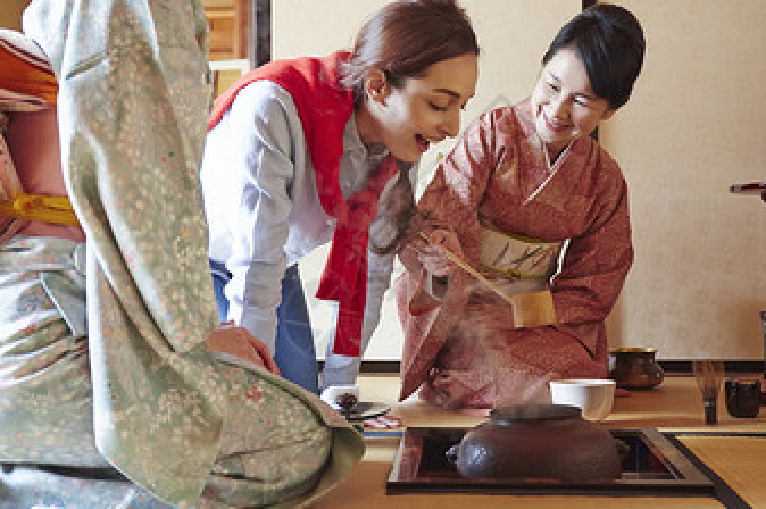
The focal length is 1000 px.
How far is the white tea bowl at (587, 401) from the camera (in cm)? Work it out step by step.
Endpoints: (550, 400), (614, 400)
Real size: about 17.9 cm
Apparent size = 614 - 550 = 64 px
Depth = focal length * real size / apparent size = 1000 * 17.9 / 64 = 279.7 cm
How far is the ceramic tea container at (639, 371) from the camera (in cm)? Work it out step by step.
Endpoints: (608, 372), (664, 372)
Real size: about 21.1 cm
Apparent size = 664 - 608 = 56 px
Depth = focal length * real size / apparent size = 1000 * 21.1 / 56 = 376.8 cm
